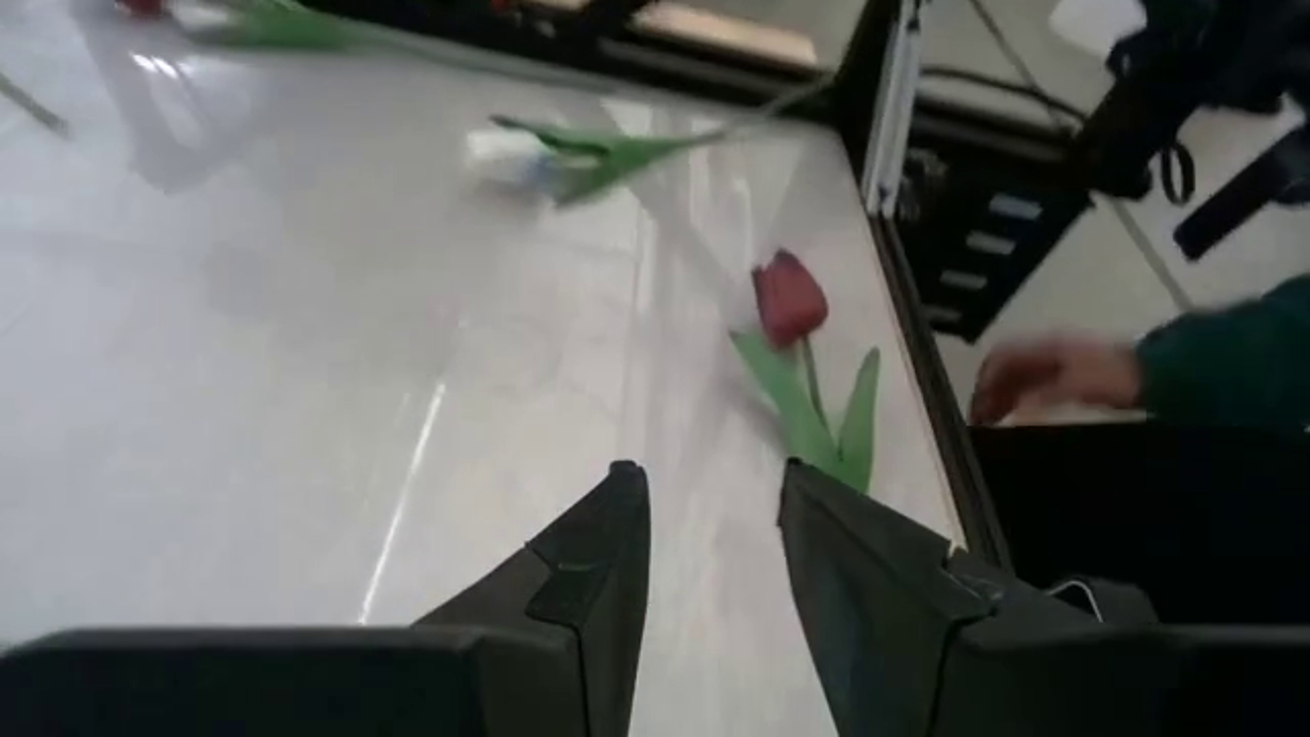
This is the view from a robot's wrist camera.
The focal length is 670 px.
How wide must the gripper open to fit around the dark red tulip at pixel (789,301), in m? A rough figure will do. 0.03 meters
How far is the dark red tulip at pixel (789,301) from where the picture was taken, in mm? 333 millimeters
